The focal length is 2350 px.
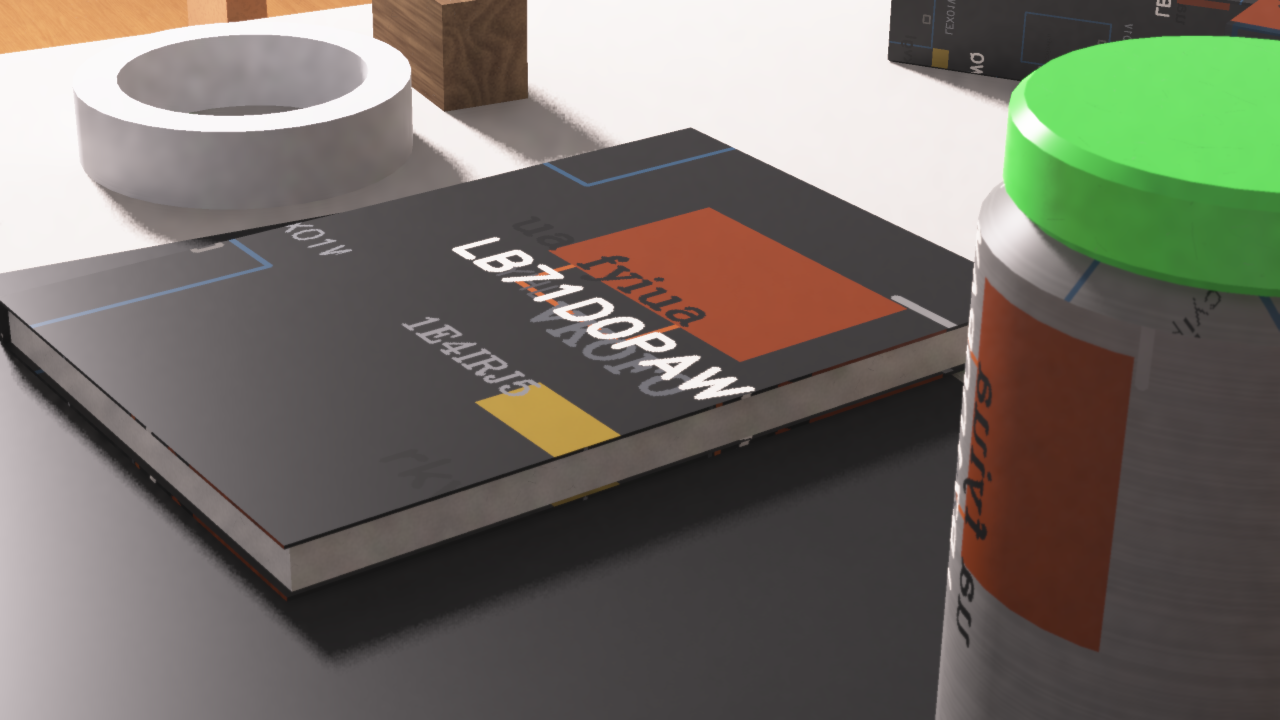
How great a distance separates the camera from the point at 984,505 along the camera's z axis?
0.354 m

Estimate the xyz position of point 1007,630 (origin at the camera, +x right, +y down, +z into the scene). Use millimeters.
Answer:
(55, 41, 354)

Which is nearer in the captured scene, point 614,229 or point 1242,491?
point 1242,491

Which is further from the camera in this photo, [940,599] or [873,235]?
[873,235]

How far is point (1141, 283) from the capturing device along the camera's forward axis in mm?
321

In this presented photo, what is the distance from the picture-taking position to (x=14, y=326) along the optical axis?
1.934 ft

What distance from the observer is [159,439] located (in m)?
0.523

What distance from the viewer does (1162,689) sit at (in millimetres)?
340

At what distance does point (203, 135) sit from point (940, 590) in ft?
0.925

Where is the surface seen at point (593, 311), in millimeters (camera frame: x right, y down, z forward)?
(-12, -12, 587)

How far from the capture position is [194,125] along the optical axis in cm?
67.6

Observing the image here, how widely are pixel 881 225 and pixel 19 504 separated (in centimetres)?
24.5

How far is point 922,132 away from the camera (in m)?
0.749

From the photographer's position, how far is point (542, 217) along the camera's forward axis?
0.641 meters

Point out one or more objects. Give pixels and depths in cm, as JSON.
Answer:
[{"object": "book", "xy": [490, 348], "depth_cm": 56.7}]

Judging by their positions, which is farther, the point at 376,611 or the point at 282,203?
the point at 282,203

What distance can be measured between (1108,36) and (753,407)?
284mm

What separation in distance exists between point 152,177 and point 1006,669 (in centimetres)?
39.4
